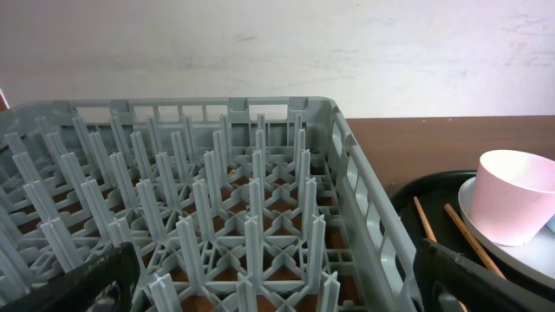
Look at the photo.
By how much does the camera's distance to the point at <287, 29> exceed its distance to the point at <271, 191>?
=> 6.0 in
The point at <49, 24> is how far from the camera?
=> 20.4 in
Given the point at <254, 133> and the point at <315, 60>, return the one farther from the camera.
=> the point at <315, 60>
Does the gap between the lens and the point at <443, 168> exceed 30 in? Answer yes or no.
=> no
